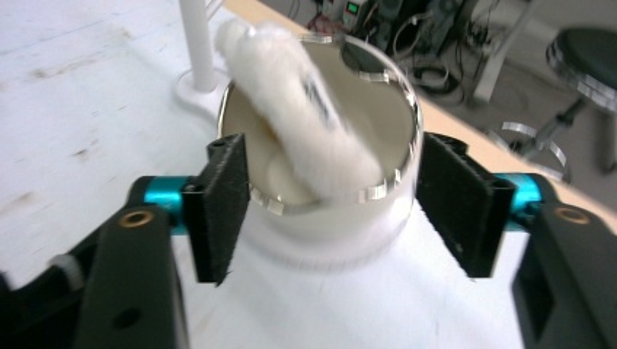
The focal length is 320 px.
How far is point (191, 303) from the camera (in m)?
0.208
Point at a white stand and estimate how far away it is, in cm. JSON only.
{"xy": [202, 82], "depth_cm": 29.8}
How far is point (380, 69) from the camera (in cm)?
18.9
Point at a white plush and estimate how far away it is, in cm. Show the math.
Pixel: (272, 70)
Edge pixels: (270, 123), (325, 87)
Apparent size = √((325 - 270)² + (123 - 87)²) = 66 px
Real size ≈ 2.8 cm
Distance = focal length × real size / apparent size = 320 × 2.8 / 66 = 13.6 cm
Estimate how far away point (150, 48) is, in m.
0.355
